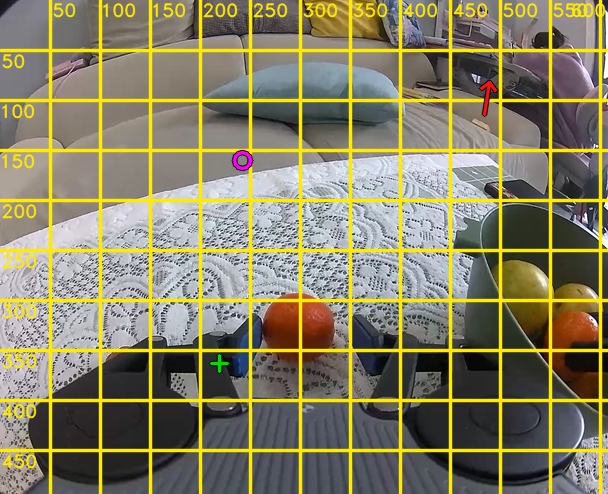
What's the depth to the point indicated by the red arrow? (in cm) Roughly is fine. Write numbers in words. One hundred four centimetres
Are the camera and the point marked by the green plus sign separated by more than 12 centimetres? No
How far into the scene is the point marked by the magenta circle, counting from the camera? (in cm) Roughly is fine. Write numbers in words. Forty-three centimetres
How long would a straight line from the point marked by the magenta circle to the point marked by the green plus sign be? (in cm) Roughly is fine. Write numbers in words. Forty-one centimetres
